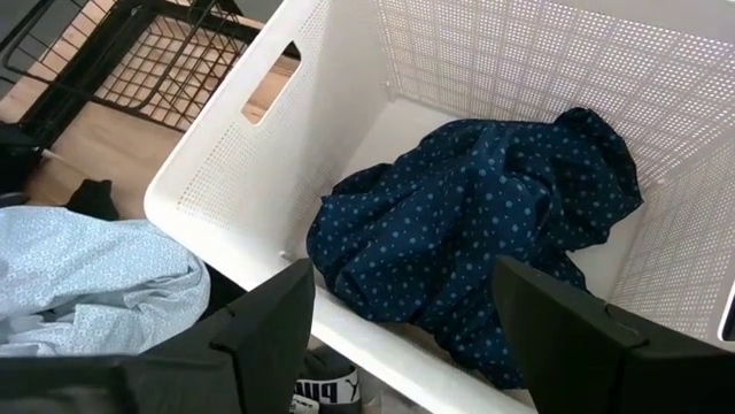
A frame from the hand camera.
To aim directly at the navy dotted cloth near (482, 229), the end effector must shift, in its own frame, down.
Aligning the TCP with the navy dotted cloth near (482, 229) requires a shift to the right.
